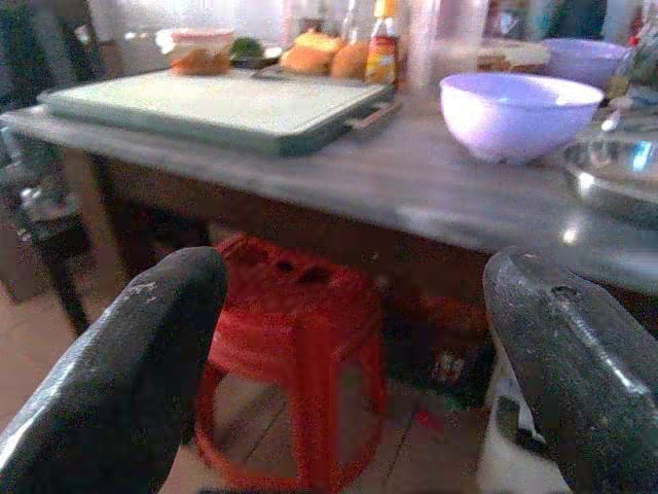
[request] Estimate, in the real 3D scene, the distance from pixel (537,206) to pixel (536,263). I need it in meters. Use a full sentence.
[reply] In the real scene, pixel (537,206) and pixel (536,263) are separated by 0.25 m, point to point.
[request] Estimate, in the real 3D scene, the distance from pixel (409,413) to pixel (546,181). I need it in meters. Use a full sentence.
[reply] In the real scene, pixel (409,413) and pixel (546,181) are separated by 0.74 m, point to point.
[request] Estimate, in the real 3D scene, the distance from pixel (394,118) to pixel (532,192). I need it in meters. Use a full sentence.
[reply] In the real scene, pixel (394,118) and pixel (532,192) are separated by 0.23 m, point to point.
[request] More than 1.5 m between the camera and pixel (409,413)? (Y/N)
[reply] N.
[request] For this image, determine the depth of pixel (536,263). I need it in meters. Use a full sentence.
[reply] From the viewpoint of this photo, pixel (536,263) is 0.09 m away.
[request] Out of pixel (390,200) and pixel (394,118), which one is the farther away? Use a full sentence.
[reply] Of the two, pixel (390,200) and pixel (394,118), the farther is pixel (394,118).
